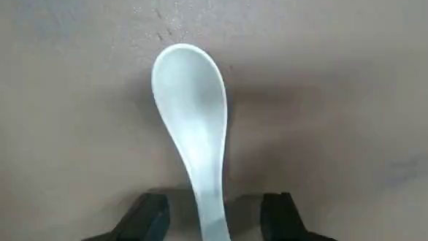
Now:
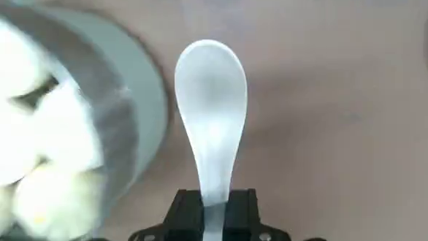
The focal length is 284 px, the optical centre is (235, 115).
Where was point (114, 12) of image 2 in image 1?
out of view
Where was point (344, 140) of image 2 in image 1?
[385, 226]
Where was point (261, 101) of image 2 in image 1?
[165, 165]
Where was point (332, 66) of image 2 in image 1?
[329, 52]
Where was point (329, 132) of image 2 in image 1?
[345, 213]
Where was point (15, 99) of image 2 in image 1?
out of view
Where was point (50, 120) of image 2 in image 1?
out of view
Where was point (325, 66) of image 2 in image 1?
[310, 53]
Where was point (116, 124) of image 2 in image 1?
out of view
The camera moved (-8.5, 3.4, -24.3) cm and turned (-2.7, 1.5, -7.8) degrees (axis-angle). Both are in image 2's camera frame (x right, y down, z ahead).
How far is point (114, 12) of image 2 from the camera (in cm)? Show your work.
Same point in image 1: out of view, so can't triangulate
Depth ≈ 37.2 cm
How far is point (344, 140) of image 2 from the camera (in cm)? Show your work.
Same point in image 1: (385, 226)
Lens distortion: small
Corrected for the turn = (385, 226) rotated by (2.7, -1.5, 7.8) degrees = (358, 228)
Disparity in y = 228 − 140 = 88 px
Pixels from centre = 228 − 115 = 113 px
Depth = (focal length × move down − pixels from centre × move ahead) / disparity = (284 × 3.4 − 113 × (-24.3)) / 88 = (965.6 − (-2745.9)) / 88 = 3711.5 / 88 = 42.2 cm
